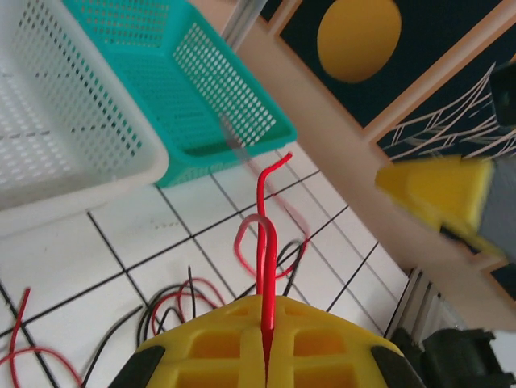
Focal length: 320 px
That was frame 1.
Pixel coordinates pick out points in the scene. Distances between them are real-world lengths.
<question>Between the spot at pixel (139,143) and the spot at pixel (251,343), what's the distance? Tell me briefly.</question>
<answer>Around 313 millimeters, point to point.</answer>
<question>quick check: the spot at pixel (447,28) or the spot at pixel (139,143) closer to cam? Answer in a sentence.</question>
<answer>The closer one is the spot at pixel (139,143).</answer>
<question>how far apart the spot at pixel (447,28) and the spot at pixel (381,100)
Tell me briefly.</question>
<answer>~167 millimeters</answer>
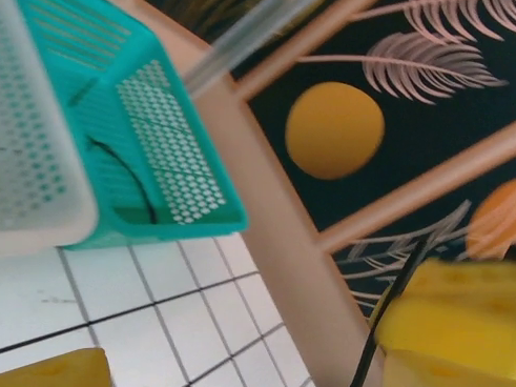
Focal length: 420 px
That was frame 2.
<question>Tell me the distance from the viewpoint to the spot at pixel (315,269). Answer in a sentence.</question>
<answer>It's about 780 millimeters away.</answer>
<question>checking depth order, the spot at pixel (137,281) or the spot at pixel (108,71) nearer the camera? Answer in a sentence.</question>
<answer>The spot at pixel (137,281) is closer.</answer>
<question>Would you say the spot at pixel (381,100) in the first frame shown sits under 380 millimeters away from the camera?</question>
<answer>no</answer>
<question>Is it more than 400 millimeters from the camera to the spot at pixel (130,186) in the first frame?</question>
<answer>no</answer>
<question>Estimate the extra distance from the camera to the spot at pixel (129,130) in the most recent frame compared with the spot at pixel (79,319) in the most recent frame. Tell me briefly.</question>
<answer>Approximately 238 millimeters.</answer>
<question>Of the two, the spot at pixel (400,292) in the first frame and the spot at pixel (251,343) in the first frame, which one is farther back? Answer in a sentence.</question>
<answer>The spot at pixel (400,292) in the first frame is further away.</answer>
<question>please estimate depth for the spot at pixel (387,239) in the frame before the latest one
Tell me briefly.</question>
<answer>Close to 747 millimeters.</answer>
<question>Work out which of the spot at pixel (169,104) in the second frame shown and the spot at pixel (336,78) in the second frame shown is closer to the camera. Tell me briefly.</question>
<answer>The spot at pixel (169,104) in the second frame shown.</answer>
